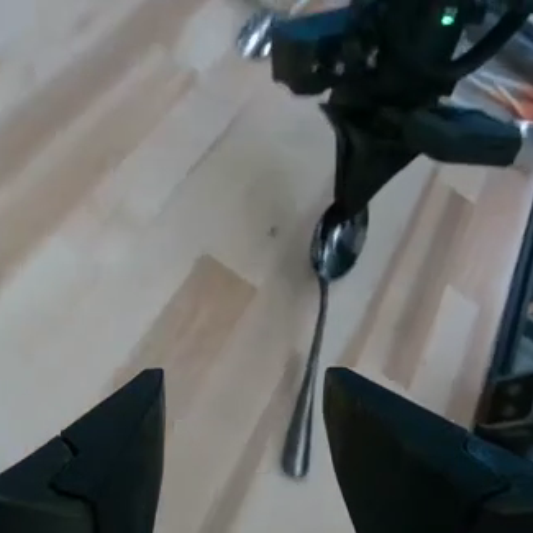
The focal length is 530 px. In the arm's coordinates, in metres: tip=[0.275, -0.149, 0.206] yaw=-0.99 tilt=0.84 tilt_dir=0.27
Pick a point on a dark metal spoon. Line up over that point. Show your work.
Dark metal spoon: pixel (340, 235)
Going straight down, the gripper lands at: (91, 493)
Error right in the image ≈ 0.157 m
Error up in the image ≈ 0.178 m
Image right, in the arm's axes = (cos(yaw), sin(yaw)) = (cos(-0.99), sin(-0.99)) = (0.549, -0.836)
Image up, in the arm's axes = (-sin(yaw), cos(yaw)) = (0.836, 0.549)
Move = error right × image right + error up × image up = 0.157 × (0.549, -0.836) + 0.178 × (0.836, 0.549) = (0.235, -0.034) m
Goal = tip + move = (0.275, -0.149) + (0.235, -0.034) = (0.510, -0.183) m
Distance to move = √(0.235² + (-0.034)²) = 0.237 m
Lined up already (within 0.02 m)? 0.237 ≥ 0.02, so no
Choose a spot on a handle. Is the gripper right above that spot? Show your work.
Handle: pixel (299, 432)
Going straight down, the gripper lands at: (91, 493)
Error right in the image ≈ 0.130 m
Error up in the image ≈ 0.041 m
Image right, in the arm's axes = (cos(yaw), sin(yaw)) = (cos(-0.99), sin(-0.99)) = (0.549, -0.836)
Image up, in the arm's axes = (-sin(yaw), cos(yaw)) = (0.836, 0.549)
Move = error right × image right + error up × image up = 0.130 × (0.549, -0.836) + 0.041 × (0.836, 0.549) = (0.106, -0.086) m
Goal = tip + move = (0.275, -0.149) + (0.106, -0.086) = (0.381, -0.235) m
Distance to move = √(0.106² + (-0.086)²) = 0.136 m
Lined up (within 0.02 m)? 0.136 ≥ 0.02, so no
